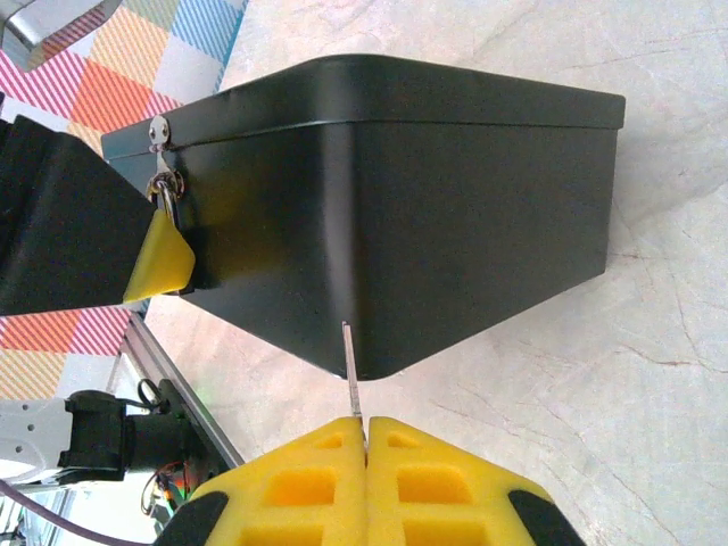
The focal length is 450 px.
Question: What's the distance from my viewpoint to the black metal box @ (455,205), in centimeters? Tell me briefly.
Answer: It's 13.3 cm away.

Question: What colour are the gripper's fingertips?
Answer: Yellow

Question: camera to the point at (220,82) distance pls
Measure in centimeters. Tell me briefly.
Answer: Its depth is about 73.4 cm.

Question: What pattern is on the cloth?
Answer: Colourful checks with stripes

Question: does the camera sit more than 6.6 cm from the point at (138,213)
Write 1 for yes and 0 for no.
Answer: 1

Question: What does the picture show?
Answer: A robot gripper holds a thin metal key in front of a padlocked black box on a pale marbled surface, with another gripper at the padlock.

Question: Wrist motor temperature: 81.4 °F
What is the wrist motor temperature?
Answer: The wrist motor temperature is 81.4 °F.

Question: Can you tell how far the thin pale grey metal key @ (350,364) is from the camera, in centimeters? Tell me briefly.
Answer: 11.5 cm, roughly.

